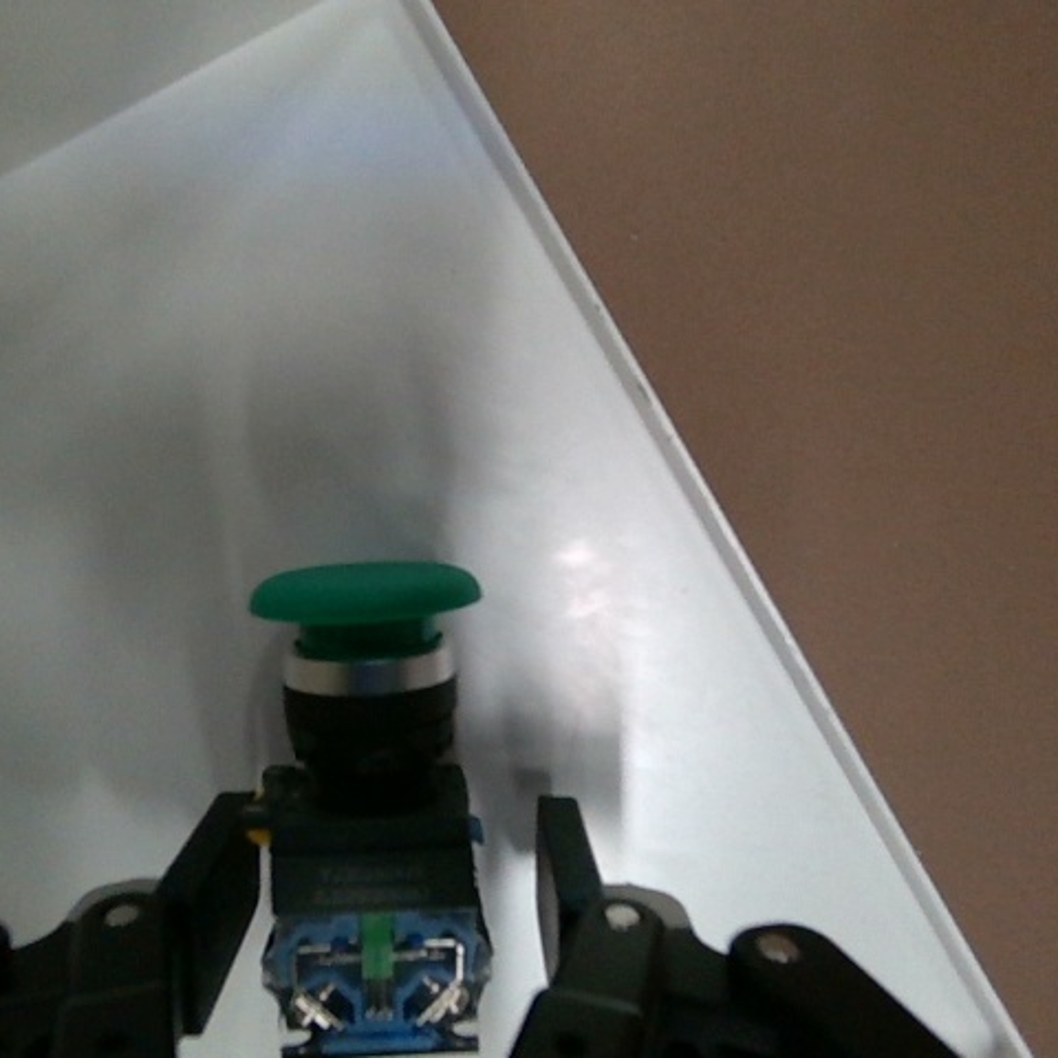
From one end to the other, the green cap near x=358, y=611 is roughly 32 mm.
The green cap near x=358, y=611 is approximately 16 mm in width.
